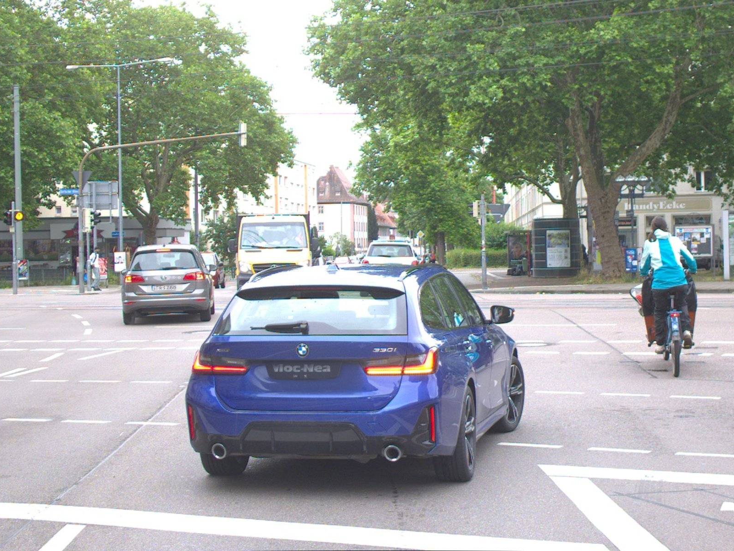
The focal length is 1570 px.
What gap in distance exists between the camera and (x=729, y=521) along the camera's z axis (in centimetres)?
904

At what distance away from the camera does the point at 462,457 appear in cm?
974

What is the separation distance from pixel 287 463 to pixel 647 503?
7.37 feet

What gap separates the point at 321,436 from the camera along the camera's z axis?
372 inches

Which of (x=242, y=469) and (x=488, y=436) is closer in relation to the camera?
(x=242, y=469)

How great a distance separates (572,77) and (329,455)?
51833 mm

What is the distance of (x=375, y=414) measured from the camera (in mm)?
9494

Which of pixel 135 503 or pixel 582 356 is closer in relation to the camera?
pixel 135 503

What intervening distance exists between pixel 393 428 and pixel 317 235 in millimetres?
34097

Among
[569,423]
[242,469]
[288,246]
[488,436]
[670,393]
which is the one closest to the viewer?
[242,469]

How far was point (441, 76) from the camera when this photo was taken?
53763 millimetres

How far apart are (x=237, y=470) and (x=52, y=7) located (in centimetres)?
7159

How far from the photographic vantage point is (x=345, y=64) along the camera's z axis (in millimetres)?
56474

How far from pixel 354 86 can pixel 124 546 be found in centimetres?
4857

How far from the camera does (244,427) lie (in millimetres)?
9777

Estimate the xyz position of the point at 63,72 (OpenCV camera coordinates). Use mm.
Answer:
(-14892, -9919, 77300)

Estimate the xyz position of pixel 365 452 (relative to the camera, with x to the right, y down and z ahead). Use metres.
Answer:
(-0.01, 1.05, 9.39)

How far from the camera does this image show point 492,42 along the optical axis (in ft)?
175

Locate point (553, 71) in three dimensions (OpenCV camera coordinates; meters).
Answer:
(6.20, -6.73, 52.22)

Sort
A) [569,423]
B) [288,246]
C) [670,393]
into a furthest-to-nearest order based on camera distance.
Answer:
[288,246], [670,393], [569,423]

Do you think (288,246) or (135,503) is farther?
(288,246)

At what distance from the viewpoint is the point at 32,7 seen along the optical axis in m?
79.6

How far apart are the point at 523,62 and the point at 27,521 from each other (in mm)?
44740
